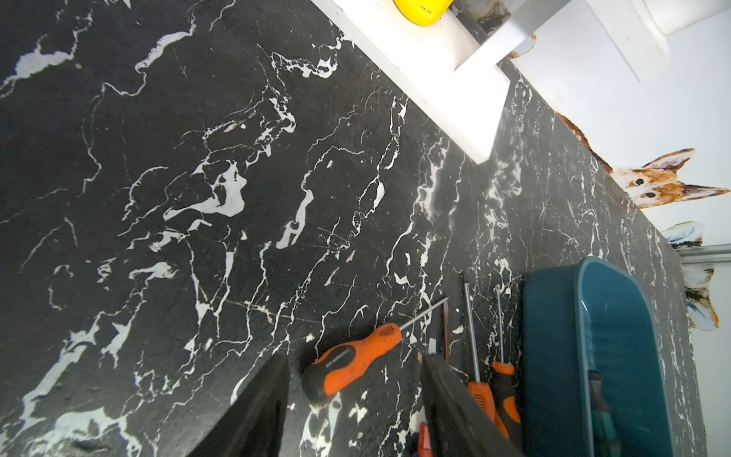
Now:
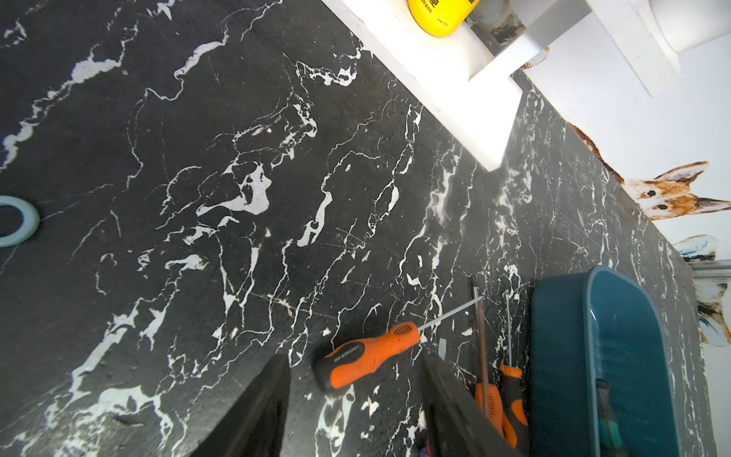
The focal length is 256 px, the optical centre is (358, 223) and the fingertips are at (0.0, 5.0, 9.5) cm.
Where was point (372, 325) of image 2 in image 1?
[358, 328]
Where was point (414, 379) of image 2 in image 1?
[404, 382]
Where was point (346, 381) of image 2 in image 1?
[339, 386]
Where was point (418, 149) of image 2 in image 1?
[403, 142]
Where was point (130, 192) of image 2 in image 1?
[87, 197]
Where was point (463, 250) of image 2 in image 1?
[452, 245]
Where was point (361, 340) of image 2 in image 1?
[349, 343]
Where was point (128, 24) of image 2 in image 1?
[81, 13]
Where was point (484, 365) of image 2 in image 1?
[476, 362]
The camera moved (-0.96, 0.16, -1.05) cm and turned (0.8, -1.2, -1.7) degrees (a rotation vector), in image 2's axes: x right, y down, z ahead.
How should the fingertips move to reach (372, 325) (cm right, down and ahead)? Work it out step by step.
In image 1: (358, 328)
Lens distortion: small, but non-square pixels can throw off triangulation
Estimated depth ≈ 22.2 cm
Right of the camera ≈ 1.2 cm
Down from the camera ≈ 8.3 cm
From the fingertips = (right, down, depth) − fingertips = (1.2, 8.3, 22.2) − (0.0, 5.0, 9.5) = (1.2, 3.3, 12.7) cm
If I closed now, would that point be between the fingertips? no
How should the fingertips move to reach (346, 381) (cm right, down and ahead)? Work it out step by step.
In image 1: (339, 386)
Lens distortion: small
With the camera's turn undone = (339, 386) rotated by (-0.8, 1.2, 1.7) degrees = (339, 390)
Parallax in y = 390 − 381 = 9 px, too small to triangulate
Estimated depth ≈ 18.9 cm
Right of the camera ≈ -0.9 cm
Down from the camera ≈ 10.9 cm
From the fingertips = (right, down, depth) − fingertips = (-0.9, 10.9, 18.9) − (0.0, 5.0, 9.5) = (-0.9, 5.9, 9.4) cm
If I closed now, would that point be between the fingertips? no
